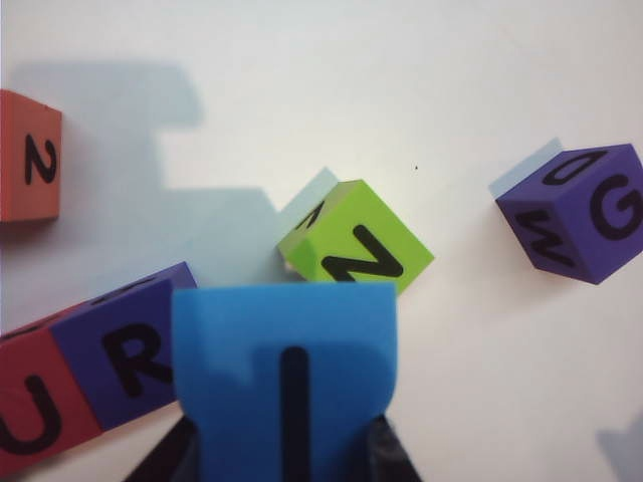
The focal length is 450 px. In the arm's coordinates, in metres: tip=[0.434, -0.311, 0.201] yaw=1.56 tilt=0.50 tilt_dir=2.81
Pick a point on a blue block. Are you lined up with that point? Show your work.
Blue block: at (284, 367)
Where the gripper would land: (284, 418)
Gap right in the picture ≈ 0.000 m
Gap up in the picture ≈ 0.011 m
Picture right, in the arm's axes = (cos(yaw), sin(yaw)) = (cos(1.56), sin(1.56)) = (0.011, 1.000)
Picture up, in the arm's axes = (-sin(yaw), cos(yaw)) = (-1.000, 0.011)
Move = gap right × picture right + gap up × picture up = 0.000 × (0.011, 1.000) + 0.011 × (-1.000, 0.011) = (-0.011, 0.000) m
New position = tip + move = (0.434, -0.311) + (-0.011, 0.000) = (0.423, -0.311) m
Length of the move = √((-0.011)² + 0.000²) = 0.011 m
Lined up (within 0.02 m)? 0.011 < 0.02, so yes
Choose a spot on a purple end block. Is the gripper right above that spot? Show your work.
Purple end block: at (575, 213)
Where the gripper would land: (284, 418)
Gap right in the picture ≈ 0.145 m
Gap up in the picture ≈ 0.051 m
Picture right, in the arm's axes = (cos(yaw), sin(yaw)) = (cos(1.56), sin(1.56)) = (0.011, 1.000)
Picture up, in the arm's axes = (-sin(yaw), cos(yaw)) = (-1.000, 0.011)
Move = gap right × picture right + gap up × picture up = 0.145 × (0.011, 1.000) + 0.051 × (-1.000, 0.011) = (-0.049, 0.146) m
New position = tip + move = (0.434, -0.311) + (-0.049, 0.146) = (0.385, -0.165) m
Length of the move = √((-0.049)² + 0.146²) = 0.154 m
Lined up (within 0.02 m)? 0.154 ≥ 0.02, so no
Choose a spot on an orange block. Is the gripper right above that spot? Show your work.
Orange block: at (30, 125)
Where the gripper would land: (284, 418)
Gap right in the picture ≈ -0.099 m
Gap up in the picture ≈ 0.081 m
Picture right, in the arm's axes = (cos(yaw), sin(yaw)) = (cos(1.56), sin(1.56)) = (0.011, 1.000)
Picture up, in the arm's axes = (-sin(yaw), cos(yaw)) = (-1.000, 0.011)
Move = gap right × picture right + gap up × picture up = -0.099 × (0.011, 1.000) + 0.081 × (-1.000, 0.011) = (-0.082, -0.098) m
New position = tip + move = (0.434, -0.311) + (-0.082, -0.098) = (0.352, -0.409) m
Length of the move = √((-0.082)² + (-0.098)²) = 0.128 m
Lined up (within 0.02 m)? 0.128 ≥ 0.02, so no
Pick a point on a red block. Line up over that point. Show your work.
Red block: at (47, 417)
Where the gripper would land: (284, 418)
Gap right in the picture ≈ -0.089 m
Gap up in the picture ≈ -0.038 m
Picture right, in the arm's axes = (cos(yaw), sin(yaw)) = (cos(1.56), sin(1.56)) = (0.011, 1.000)
Picture up, in the arm's axes = (-sin(yaw), cos(yaw)) = (-1.000, 0.011)
Move = gap right × picture right + gap up × picture up = -0.089 × (0.011, 1.000) + (-0.038) × (-1.000, 0.011) = (0.037, -0.089) m
New position = tip + move = (0.434, -0.311) + (0.037, -0.089) = (0.471, -0.400) m
Length of the move = √(0.037² + (-0.089)²) = 0.096 m
Lined up before moving (within 0.02 m)? 0.096 ≥ 0.02, so no
